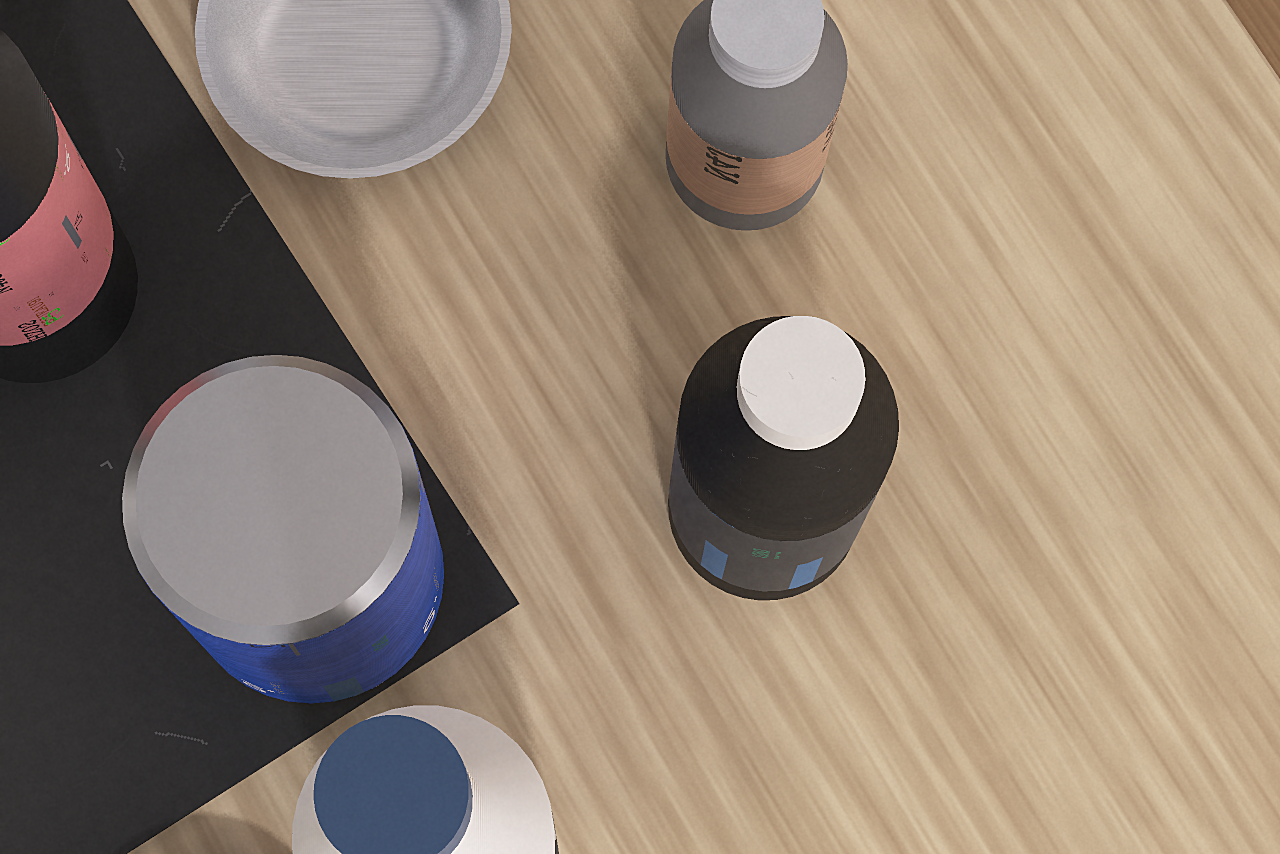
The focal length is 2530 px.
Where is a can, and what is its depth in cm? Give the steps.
Location: (286, 527)
Endpoints: (184, 626), (401, 425)
Apparent span = √((401 − 184)² + (626 − 425)²) = 296 px
Real span ≈ 7.3 cm
Depth = focal length × real span ÷ apparent span = 2530 × 7.3 ÷ 296 = 62.4 cm
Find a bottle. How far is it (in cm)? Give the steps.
Location: (753, 108)
Endpoints: (669, 106), (836, 119)
Apparent span = √((836 − 669)² + (119 − 106)²) = 168 px
Real span ≈ 4.7 cm
Depth = focal length × real span ÷ apparent span = 2530 × 4.7 ÷ 168 = 70.8 cm
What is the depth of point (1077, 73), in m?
0.78
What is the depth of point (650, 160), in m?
0.77
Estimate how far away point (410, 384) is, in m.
0.75
